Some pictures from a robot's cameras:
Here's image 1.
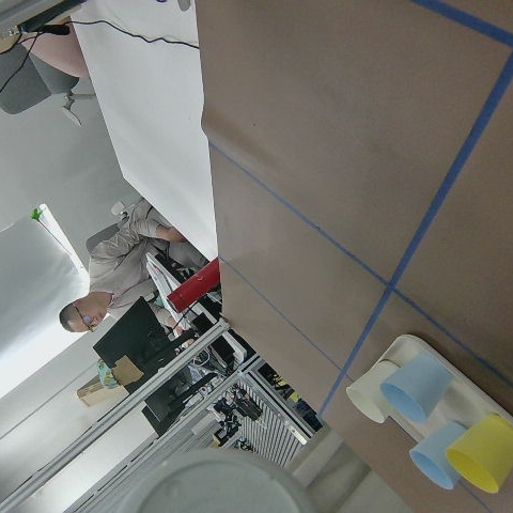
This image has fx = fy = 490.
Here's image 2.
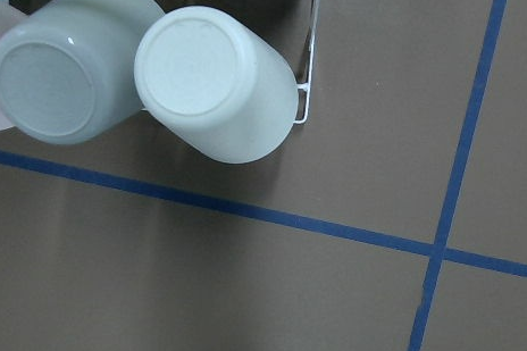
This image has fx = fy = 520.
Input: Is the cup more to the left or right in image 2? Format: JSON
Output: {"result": "left"}
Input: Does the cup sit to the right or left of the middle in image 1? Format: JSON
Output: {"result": "right"}
